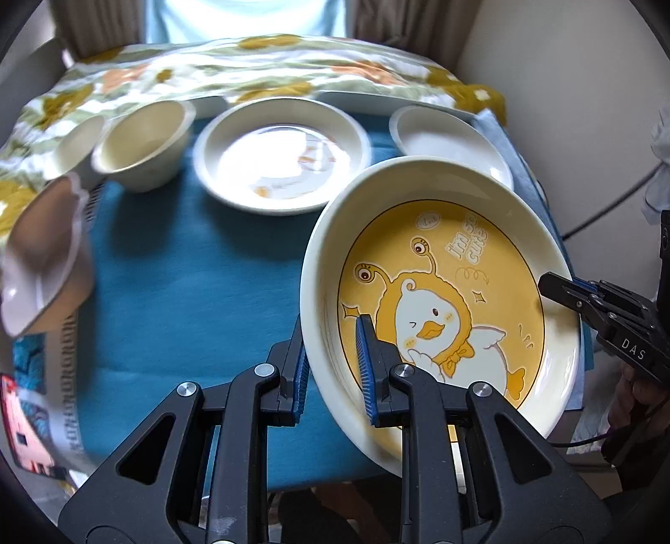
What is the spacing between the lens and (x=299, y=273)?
18.8 centimetres

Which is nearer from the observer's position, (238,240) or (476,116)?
(238,240)

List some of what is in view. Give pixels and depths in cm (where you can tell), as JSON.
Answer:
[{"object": "plain white plate", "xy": [448, 140], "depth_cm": 28.3}, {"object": "pinkish bowl", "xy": [41, 260]}, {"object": "smaller duck plate", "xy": [282, 161], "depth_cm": 22.6}, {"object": "long white tray", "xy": [377, 102], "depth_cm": 26.6}, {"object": "blue cloth", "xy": [188, 272], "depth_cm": 17.7}]

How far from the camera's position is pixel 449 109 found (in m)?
0.283

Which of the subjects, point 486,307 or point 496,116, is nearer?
point 486,307

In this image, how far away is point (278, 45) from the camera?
0.615 meters

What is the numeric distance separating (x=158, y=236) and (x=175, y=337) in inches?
3.49

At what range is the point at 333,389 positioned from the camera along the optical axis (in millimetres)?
81

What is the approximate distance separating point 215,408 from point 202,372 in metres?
0.107

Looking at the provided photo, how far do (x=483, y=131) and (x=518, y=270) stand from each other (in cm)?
24.5

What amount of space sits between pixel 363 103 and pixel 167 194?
0.802ft

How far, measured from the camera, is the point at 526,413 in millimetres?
99

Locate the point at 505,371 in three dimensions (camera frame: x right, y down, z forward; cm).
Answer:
(9.7, 5.9, 11.6)

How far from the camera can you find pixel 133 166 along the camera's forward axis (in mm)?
148

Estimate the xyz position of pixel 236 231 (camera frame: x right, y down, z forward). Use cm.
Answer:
(-7.9, -3.2, 19.5)

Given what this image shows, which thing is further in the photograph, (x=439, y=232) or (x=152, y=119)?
(x=152, y=119)

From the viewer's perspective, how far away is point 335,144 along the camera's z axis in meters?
0.240

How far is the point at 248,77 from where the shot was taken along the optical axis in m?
0.548
